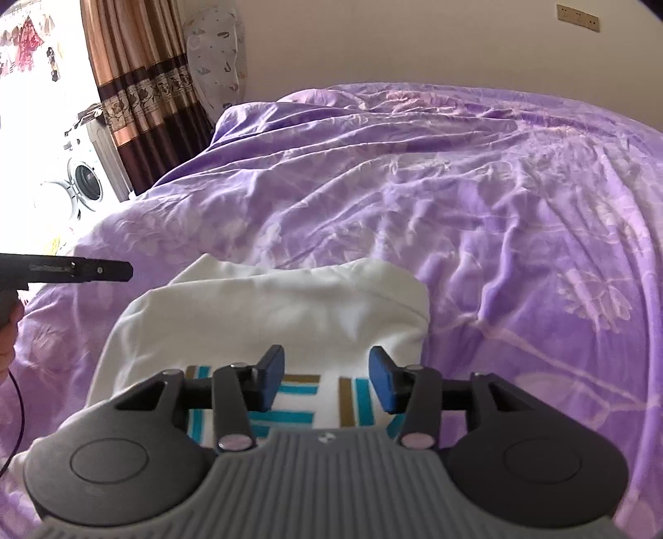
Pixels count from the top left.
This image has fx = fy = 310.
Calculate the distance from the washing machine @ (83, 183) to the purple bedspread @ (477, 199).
231.9 cm

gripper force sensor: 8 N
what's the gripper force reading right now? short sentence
The gripper force sensor reads 8 N.

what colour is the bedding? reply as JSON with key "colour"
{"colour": "purple"}

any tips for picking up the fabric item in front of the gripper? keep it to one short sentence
Pinch a raised fold or edge gently and lift slowly so it doesn't snag the bedding.

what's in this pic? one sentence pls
A gripper is in front of a white cloth item with teal and brown stripes lying on a purple floral bed, with a striped curtain and a washing machine in the background.

